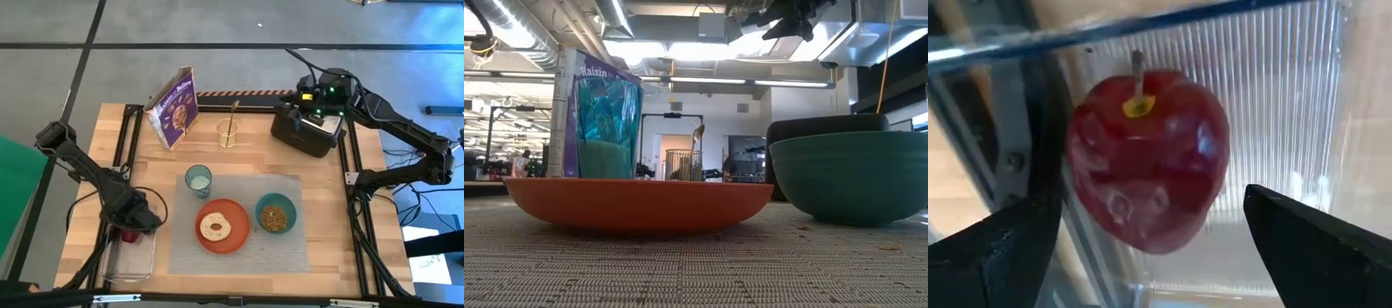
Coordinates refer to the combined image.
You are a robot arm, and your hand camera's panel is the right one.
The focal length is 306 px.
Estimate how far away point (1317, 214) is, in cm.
8.0
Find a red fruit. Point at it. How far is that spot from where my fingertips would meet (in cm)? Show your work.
Where the fingertips would meet: pixel (1152, 195), depth ≈ 11.0 cm
Red fruit: pixel (1149, 161), depth ≈ 11.4 cm
Forward = object depth - fingertip depth = 11.4 - 11.0 = 0.4 cm
Right of the fingertips ≈ -0.1 cm
Down from the fingertips ≈ -1.2 cm
Total distance = sqrt(forward^2 + right^2 + down^2) = sqrt(0.4^2 + (-0.1)^2 + (-1.2)^2) = 1.3 cm
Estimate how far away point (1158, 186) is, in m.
0.12
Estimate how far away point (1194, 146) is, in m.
0.11
